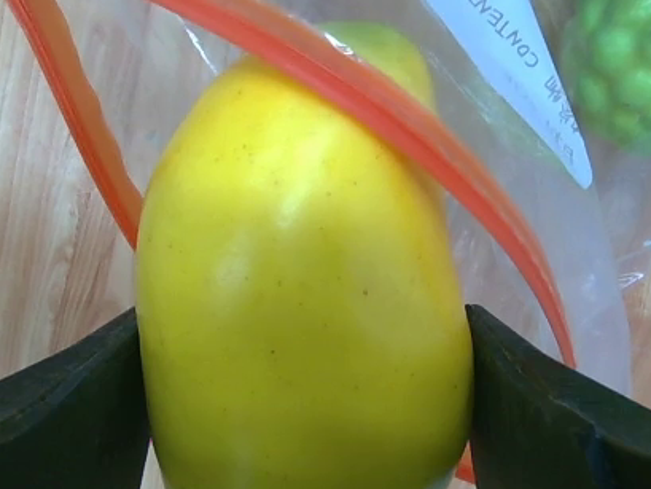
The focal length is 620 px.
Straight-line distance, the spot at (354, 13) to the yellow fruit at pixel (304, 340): 6.0 in.
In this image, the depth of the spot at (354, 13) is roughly 8.6 in.
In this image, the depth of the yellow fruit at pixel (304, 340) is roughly 3.9 in.
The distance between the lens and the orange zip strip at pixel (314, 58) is 4.0 in.
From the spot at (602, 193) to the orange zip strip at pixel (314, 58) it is 7.4 in.
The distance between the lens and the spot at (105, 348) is 4.4 in.
